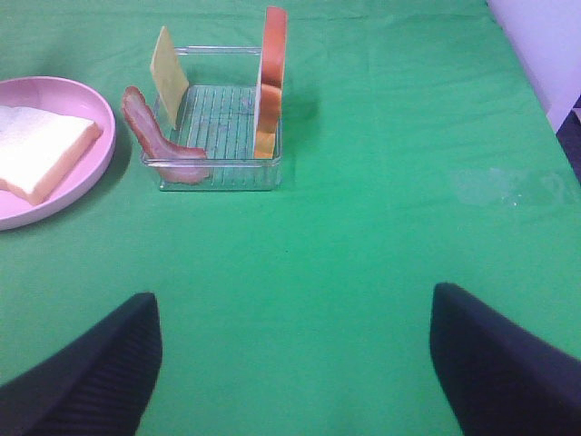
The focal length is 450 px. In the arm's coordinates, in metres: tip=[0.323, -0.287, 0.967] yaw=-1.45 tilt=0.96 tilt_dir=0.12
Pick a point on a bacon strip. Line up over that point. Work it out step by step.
Bacon strip: at (138, 113)
Spot straight below the gripper: below the picture
Error right in the picture ≈ -0.133 m
Error up in the picture ≈ 0.264 m
Picture right, in the arm's axes = (cos(yaw), sin(yaw)) = (cos(-1.45), sin(-1.45)) = (0.121, -0.993)
Picture up, in the arm's axes = (-sin(yaw), cos(yaw)) = (0.993, 0.121)
Move = error right · picture right + error up · picture up = -0.133 · (0.121, -0.993) + 0.264 · (0.993, 0.121) = (0.246, 0.164) m
Target = tip + move = (0.323, -0.287) + (0.246, 0.164) = (0.569, -0.123) m
Distance to move = √(0.246² + 0.164²) = 0.296 m
Lined up before the move (within 0.02 m)? 0.296 ≥ 0.02, so no
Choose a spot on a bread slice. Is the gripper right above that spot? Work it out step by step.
Bread slice: at (43, 143)
Spot straight below the gripper: below the picture
Error right in the picture ≈ -0.240 m
Error up in the picture ≈ 0.269 m
Picture right, in the arm's axes = (cos(yaw), sin(yaw)) = (cos(-1.45), sin(-1.45)) = (0.121, -0.993)
Picture up, in the arm's axes = (-sin(yaw), cos(yaw)) = (0.993, 0.121)
Move = error right · picture right + error up · picture up = -0.240 · (0.121, -0.993) + 0.269 · (0.993, 0.121) = (0.238, 0.271) m
Target = tip + move = (0.323, -0.287) + (0.238, 0.271) = (0.561, -0.016) m
Distance to move = √(0.238² + 0.271²) = 0.361 m
Lined up (within 0.02 m)? 0.361 ≥ 0.02, so no
